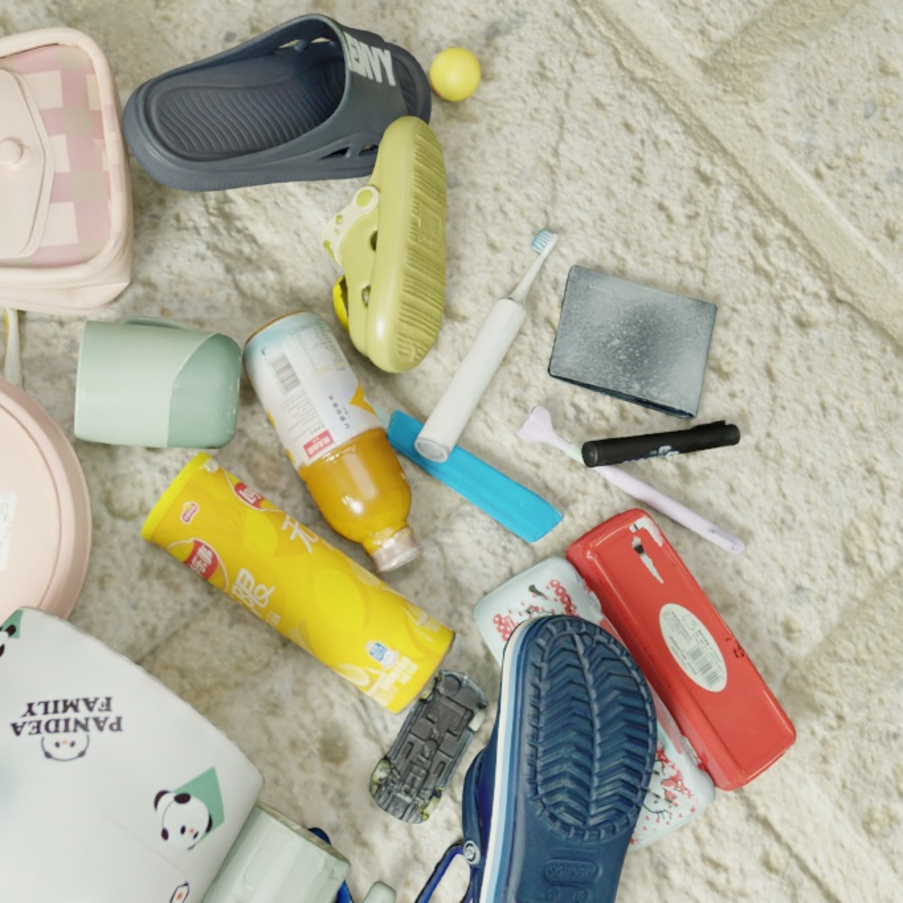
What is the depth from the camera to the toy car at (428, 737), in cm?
81.8
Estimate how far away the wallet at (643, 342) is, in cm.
92.9
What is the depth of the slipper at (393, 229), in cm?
89.3
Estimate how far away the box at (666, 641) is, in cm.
84.3
